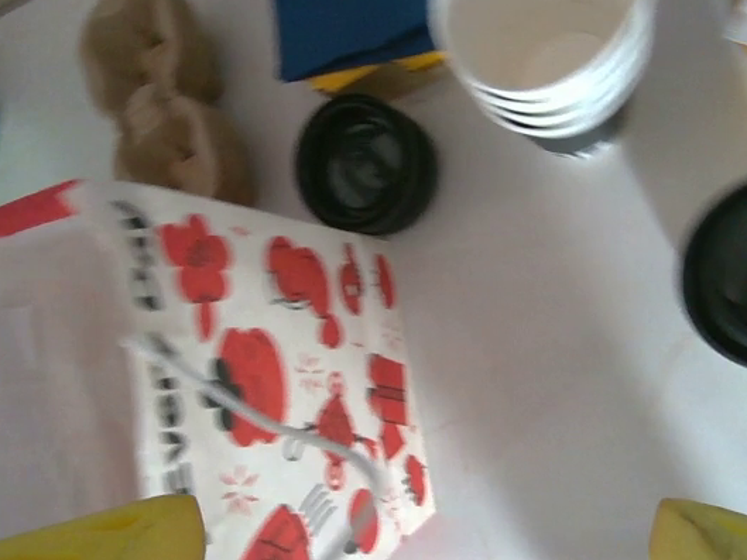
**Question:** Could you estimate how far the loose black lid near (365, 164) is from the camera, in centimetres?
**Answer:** Approx. 38.3 centimetres

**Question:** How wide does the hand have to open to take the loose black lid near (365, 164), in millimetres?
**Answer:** Approx. 100 millimetres

